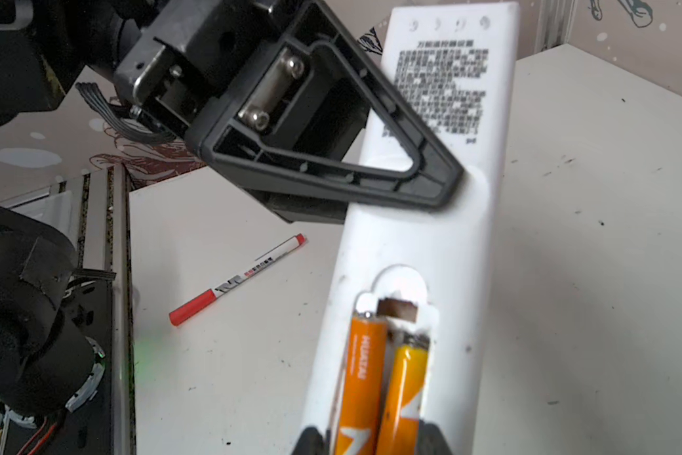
Query: In which horizontal direction in the image should the gripper be moved to line up with the red-capped marker at pixel (x=181, y=315)? Return JSON.
Result: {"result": "left"}
Query: Compared with the red-capped marker at pixel (x=181, y=315), which side is the orange battery at pixel (x=400, y=424) on in the image, left or right? Return JSON.
Result: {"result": "right"}
Query: does moving the red-capped marker at pixel (x=181, y=315) to the orange battery at pixel (x=400, y=424) mean bringing it closer to the camera or farther from the camera? Return JSON.
Result: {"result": "closer"}
